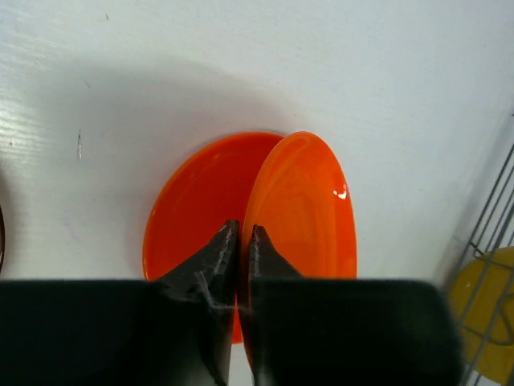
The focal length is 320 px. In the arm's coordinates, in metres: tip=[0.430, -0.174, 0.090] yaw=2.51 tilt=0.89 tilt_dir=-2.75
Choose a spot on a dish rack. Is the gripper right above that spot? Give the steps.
Dish rack: pixel (493, 231)
Spot straight below the gripper: (199, 210)
Error right in the image ≈ 0.437 m
Error up in the image ≈ -0.076 m
Image right, in the arm's axes = (cos(yaw), sin(yaw)) = (cos(2.51), sin(2.51)) = (-0.807, 0.590)
Image up, in the arm's axes = (-sin(yaw), cos(yaw)) = (-0.590, -0.807)
Move = error right × image right + error up × image up = 0.437 × (-0.807, 0.590) + (-0.076) × (-0.590, -0.807) = (-0.308, 0.319) m
Goal = tip + move = (0.430, -0.174) + (-0.308, 0.319) = (0.122, 0.145) m
Distance to move = √((-0.308)² + 0.319²) = 0.443 m
Lined up (within 0.02 m)? 0.443 ≥ 0.02, so no
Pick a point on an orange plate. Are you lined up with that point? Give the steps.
Orange plate: pixel (206, 193)
Spot straight below the gripper: (199, 210)
Error right in the image ≈ 0.004 m
Error up in the image ≈ 0.010 m
Image right, in the arm's axes = (cos(yaw), sin(yaw)) = (cos(2.51), sin(2.51)) = (-0.807, 0.590)
Image up, in the arm's axes = (-sin(yaw), cos(yaw)) = (-0.590, -0.807)
Move = error right × image right + error up × image up = 0.004 × (-0.807, 0.590) + 0.010 × (-0.590, -0.807) = (-0.009, -0.006) m
Goal = tip + move = (0.430, -0.174) + (-0.009, -0.006) = (0.421, -0.180) m
Distance to move = √((-0.009)² + (-0.006)²) = 0.011 m
Lined up (within 0.02 m)? 0.011 < 0.02, so yes
